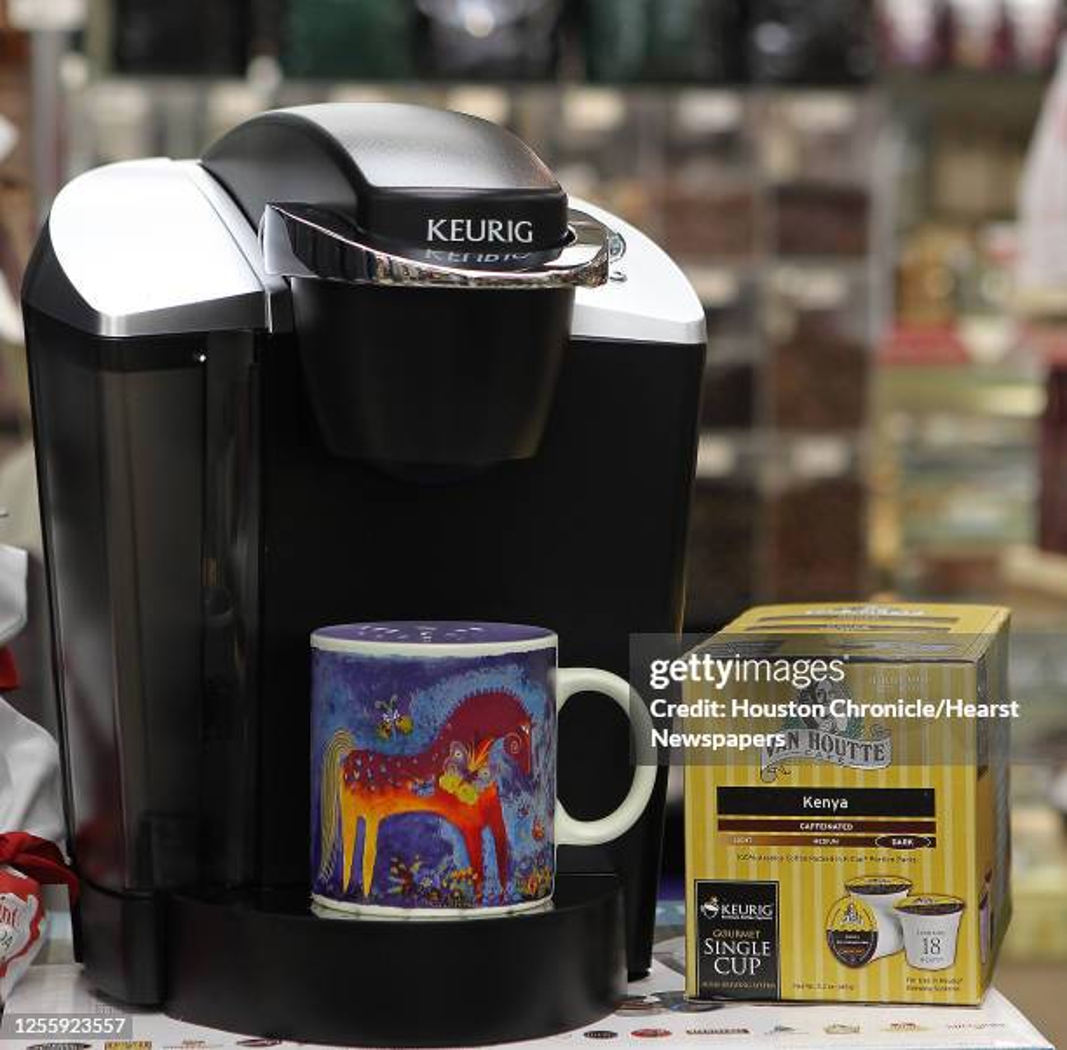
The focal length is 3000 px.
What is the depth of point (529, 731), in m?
1.027
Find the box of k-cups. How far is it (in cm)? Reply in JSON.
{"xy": [846, 803], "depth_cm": 104.4}
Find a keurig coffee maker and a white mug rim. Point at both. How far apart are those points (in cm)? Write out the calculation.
Keurig coffee maker: pixel (344, 489), depth ≈ 109.0 cm
White mug rim: pixel (434, 646), depth ≈ 100.9 cm
Gap in the image plane ≈ 6.4 cm
Depth gap = 109.0 − 100.9 = 8.1 cm
Distance = √(gap in the image plane² + depth gap²) = √(6.4² + 8.1²) = 10.3 cm
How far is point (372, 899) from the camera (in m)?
1.021
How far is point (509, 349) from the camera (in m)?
1.040
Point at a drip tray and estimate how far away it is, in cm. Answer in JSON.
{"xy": [396, 968], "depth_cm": 101.0}
